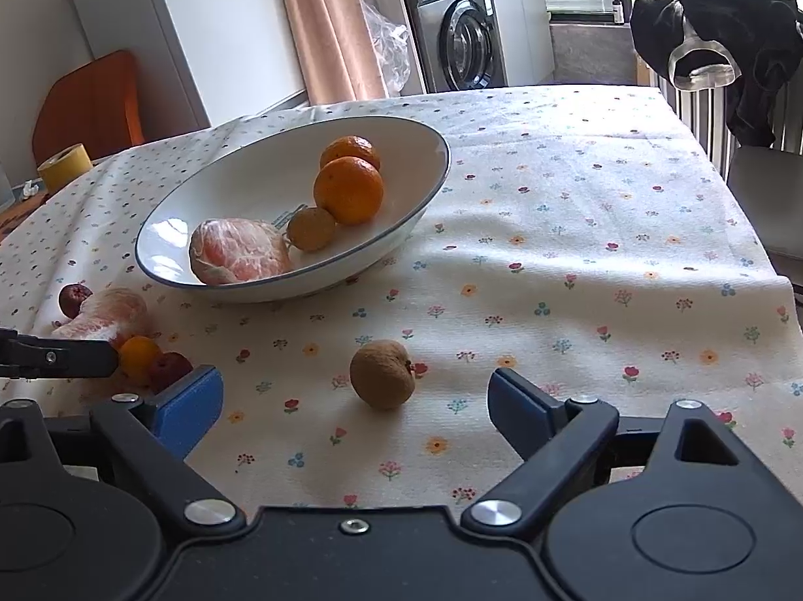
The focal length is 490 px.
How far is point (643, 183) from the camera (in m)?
0.270
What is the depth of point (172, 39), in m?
1.006
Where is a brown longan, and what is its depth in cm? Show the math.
Position in the image: (383, 372)
Opposite edges: (369, 342), (395, 408)
Size in pixels = √((395 - 369)² + (408 - 342)²) = 71 px
True size ≈ 2.8 cm
Depth = focal length · true size / size in pixels = 490 · 2.8 / 71 = 19.3 cm
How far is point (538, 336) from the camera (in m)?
0.200
